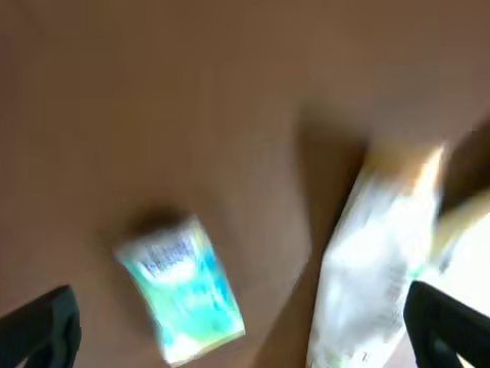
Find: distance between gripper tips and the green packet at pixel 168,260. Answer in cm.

The straight-line distance between the gripper tips and the green packet at pixel 168,260 is 9cm.

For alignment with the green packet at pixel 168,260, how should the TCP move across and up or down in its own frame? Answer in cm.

The sideways and vertical offset from the gripper's axis to the green packet at pixel 168,260 is 4cm to the left and 4cm down.

